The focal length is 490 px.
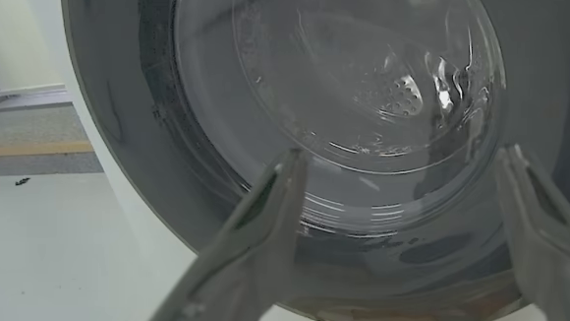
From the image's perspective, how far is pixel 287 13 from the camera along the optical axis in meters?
0.444

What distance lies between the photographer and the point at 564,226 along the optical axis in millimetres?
79

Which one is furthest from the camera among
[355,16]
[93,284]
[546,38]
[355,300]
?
[93,284]

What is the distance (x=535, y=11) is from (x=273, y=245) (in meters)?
0.284

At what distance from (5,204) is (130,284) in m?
0.791

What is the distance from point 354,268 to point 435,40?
0.754 ft

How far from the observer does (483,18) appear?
1.100 feet

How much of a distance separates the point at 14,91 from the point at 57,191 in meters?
0.718

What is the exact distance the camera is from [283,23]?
1.483 feet

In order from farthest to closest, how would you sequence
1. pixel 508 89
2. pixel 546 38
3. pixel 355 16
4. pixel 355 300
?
pixel 355 300 → pixel 355 16 → pixel 508 89 → pixel 546 38

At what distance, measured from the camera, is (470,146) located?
1.339 ft

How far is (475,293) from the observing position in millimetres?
416

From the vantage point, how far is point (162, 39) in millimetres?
479

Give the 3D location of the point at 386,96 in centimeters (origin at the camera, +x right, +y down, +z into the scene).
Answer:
(9.4, -6.0, 44.8)

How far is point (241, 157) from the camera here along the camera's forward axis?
0.532m

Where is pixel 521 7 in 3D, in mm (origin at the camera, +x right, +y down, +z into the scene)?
(158, -103, 296)

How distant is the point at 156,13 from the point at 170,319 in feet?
1.409

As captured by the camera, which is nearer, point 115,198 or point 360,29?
point 360,29

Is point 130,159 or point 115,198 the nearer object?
point 130,159

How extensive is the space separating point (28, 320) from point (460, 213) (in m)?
1.004

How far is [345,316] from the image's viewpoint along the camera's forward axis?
1.665 ft

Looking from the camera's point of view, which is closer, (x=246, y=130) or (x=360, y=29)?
(x=360, y=29)

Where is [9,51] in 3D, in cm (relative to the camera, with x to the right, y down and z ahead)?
(-104.3, -42.8, 208.6)
